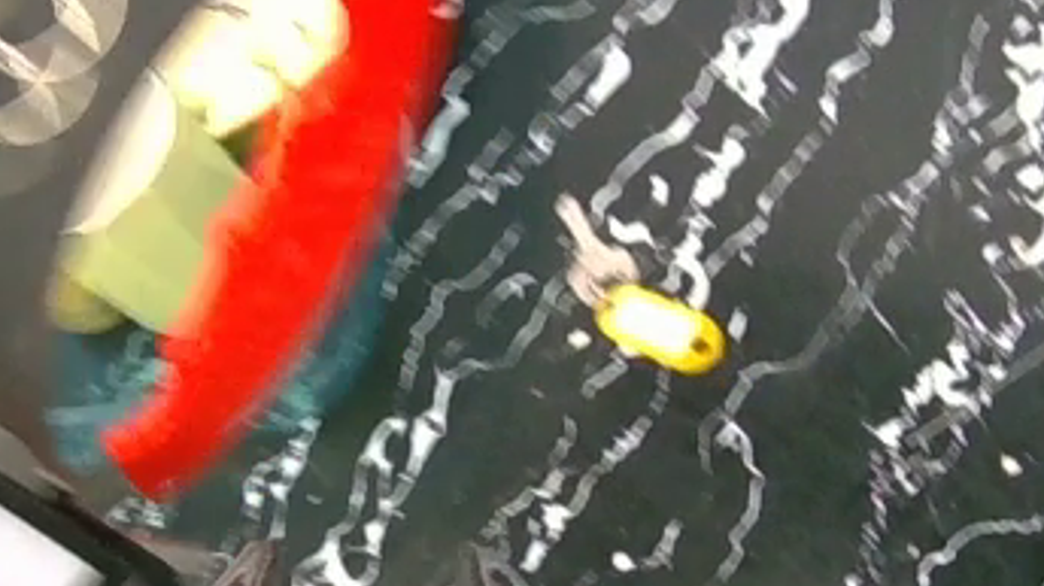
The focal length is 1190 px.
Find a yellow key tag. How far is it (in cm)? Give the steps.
Position in the image: (654, 329)
Edges: (599, 307), (724, 354)
Apparent size = √((724 - 599)² + (354 - 307)²) = 134 px
Physical size ≈ 5.1 cm
Depth = focal length · physical size / apparent size = 1190 · 5.1 / 134 = 45.3 cm
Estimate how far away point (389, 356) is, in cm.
49.2
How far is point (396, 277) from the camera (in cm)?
50.6
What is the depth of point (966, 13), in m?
0.434
